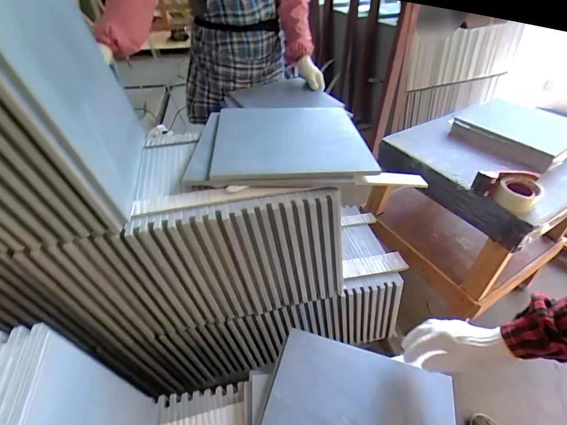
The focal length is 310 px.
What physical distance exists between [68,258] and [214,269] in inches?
9.28

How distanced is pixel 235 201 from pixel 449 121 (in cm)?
88.7

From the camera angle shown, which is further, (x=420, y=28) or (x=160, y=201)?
(x=420, y=28)

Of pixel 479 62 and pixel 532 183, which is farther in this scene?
pixel 479 62

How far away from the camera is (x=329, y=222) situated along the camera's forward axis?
2.001ft

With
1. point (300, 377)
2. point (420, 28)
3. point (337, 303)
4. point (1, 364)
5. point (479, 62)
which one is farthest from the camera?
point (479, 62)

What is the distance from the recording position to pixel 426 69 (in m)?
1.637

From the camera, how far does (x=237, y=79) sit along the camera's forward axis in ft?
4.219

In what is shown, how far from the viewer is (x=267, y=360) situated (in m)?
0.895

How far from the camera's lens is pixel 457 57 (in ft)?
5.564

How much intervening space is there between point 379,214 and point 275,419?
85.1 centimetres

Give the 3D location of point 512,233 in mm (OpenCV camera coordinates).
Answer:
(567, 53, 777)

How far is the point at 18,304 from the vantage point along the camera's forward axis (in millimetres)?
520

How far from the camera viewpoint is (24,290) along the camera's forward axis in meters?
0.503

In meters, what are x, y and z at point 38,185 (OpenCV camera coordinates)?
(-0.315, -0.035, 0.403)

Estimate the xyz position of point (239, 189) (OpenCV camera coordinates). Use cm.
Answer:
(-7.6, -4.0, 54.8)

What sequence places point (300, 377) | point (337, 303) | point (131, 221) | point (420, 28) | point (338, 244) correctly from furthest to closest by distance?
point (420, 28) → point (337, 303) → point (338, 244) → point (300, 377) → point (131, 221)

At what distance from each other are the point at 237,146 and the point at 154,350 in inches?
20.03

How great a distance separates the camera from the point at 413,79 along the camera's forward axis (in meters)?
1.620

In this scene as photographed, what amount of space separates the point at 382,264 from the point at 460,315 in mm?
382

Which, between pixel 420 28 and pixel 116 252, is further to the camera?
pixel 420 28

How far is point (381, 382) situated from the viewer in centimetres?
56.9

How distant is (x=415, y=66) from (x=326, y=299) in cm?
137.0
